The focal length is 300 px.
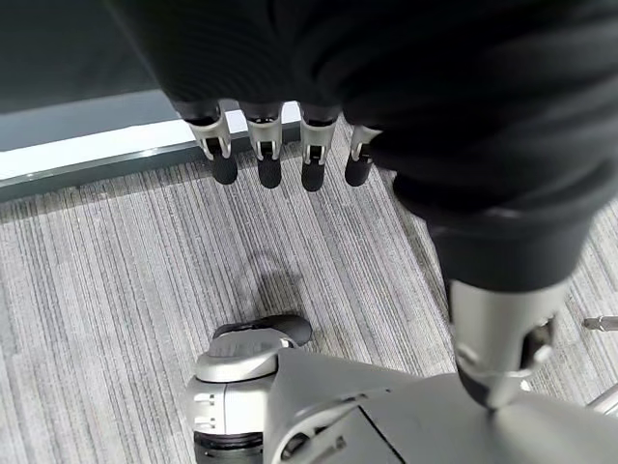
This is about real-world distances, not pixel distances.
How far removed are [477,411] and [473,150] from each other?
0.092m

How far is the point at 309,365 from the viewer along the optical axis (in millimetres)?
193

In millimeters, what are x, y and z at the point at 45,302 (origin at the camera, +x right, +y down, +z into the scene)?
(-469, 93, 521)

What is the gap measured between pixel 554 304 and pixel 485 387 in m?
0.036

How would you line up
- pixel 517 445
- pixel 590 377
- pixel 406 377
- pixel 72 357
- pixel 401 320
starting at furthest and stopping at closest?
pixel 590 377 > pixel 401 320 > pixel 72 357 > pixel 406 377 > pixel 517 445

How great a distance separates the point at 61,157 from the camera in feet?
1.437

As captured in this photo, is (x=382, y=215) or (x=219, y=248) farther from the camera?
(x=382, y=215)

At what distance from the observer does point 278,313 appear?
0.600 m

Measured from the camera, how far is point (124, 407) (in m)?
0.516

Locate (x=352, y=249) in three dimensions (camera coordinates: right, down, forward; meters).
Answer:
(0.083, 0.002, 0.659)

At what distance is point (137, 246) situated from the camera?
1.865 ft

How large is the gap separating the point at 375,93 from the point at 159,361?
0.609 meters

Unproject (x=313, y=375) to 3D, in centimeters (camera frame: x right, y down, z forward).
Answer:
(-0.1, 7.4, 17.5)

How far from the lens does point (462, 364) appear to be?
3.46 inches

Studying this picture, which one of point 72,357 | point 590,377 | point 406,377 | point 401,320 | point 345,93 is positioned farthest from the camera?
point 590,377

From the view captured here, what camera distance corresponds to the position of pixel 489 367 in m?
0.081

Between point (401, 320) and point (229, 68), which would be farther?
point (401, 320)

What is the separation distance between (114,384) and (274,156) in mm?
548

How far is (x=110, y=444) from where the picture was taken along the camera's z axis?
502 millimetres

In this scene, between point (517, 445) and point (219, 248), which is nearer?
point (517, 445)

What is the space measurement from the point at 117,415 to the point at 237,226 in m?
0.389

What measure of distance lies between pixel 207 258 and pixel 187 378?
22.1cm

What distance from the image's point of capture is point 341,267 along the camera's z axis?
0.646 meters
